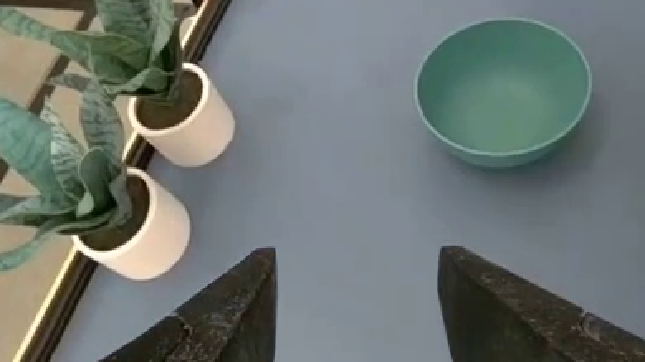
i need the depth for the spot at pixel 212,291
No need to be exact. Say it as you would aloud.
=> Eight centimetres.
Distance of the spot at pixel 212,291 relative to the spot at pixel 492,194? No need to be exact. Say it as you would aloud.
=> Forty-six centimetres.
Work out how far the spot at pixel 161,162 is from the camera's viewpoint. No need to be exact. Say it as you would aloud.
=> Sixty-three centimetres.
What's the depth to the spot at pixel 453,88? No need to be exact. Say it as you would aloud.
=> Fifty-four centimetres.
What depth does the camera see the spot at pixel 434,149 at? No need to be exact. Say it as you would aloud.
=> Fifty-five centimetres.
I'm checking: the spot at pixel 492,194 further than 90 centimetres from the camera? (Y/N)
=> N.
